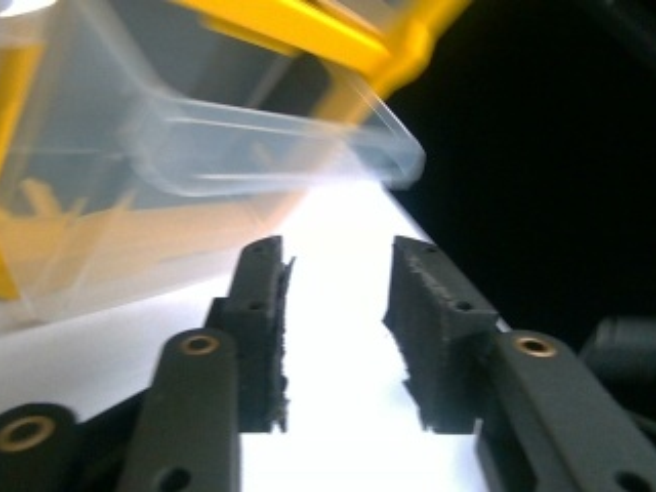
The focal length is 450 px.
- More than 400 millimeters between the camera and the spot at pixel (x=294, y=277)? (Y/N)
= N
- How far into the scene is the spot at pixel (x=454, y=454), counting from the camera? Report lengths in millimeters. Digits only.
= 239
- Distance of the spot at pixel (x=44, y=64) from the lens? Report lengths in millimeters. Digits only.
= 91
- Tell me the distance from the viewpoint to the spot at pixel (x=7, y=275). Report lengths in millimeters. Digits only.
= 128
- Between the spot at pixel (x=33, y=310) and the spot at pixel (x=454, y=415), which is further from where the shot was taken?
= spot at pixel (x=33, y=310)
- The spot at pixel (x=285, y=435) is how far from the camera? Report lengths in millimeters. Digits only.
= 178
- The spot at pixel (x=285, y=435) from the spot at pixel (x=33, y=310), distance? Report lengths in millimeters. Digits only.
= 104
